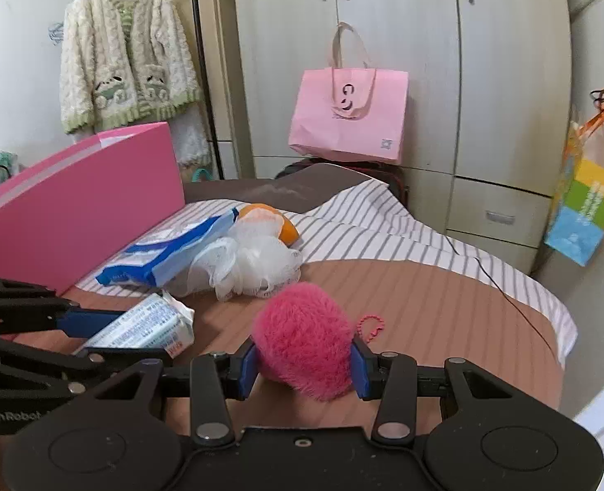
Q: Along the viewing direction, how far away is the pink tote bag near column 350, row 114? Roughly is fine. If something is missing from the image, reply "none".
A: 71 centimeters
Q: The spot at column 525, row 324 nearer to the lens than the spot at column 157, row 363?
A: nope
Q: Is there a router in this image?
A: nope
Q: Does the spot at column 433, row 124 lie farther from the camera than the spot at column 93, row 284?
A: yep
